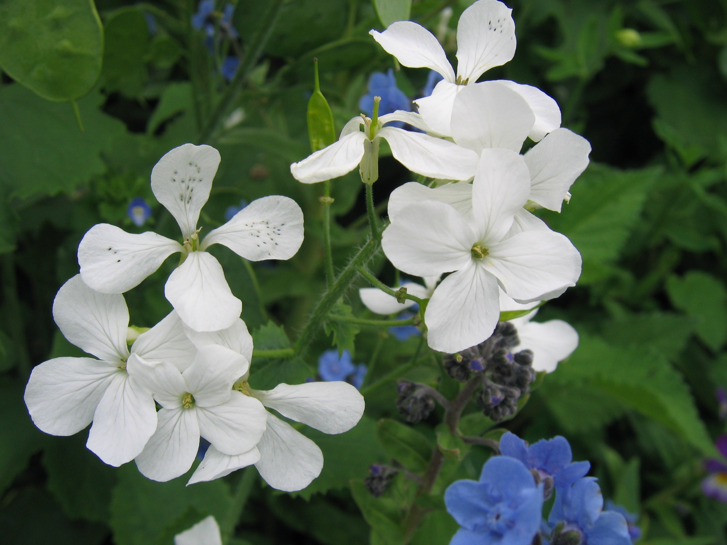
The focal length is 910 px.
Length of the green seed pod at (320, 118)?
0.4 in
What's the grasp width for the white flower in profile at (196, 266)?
1.1 in
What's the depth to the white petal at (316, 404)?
4.4 in
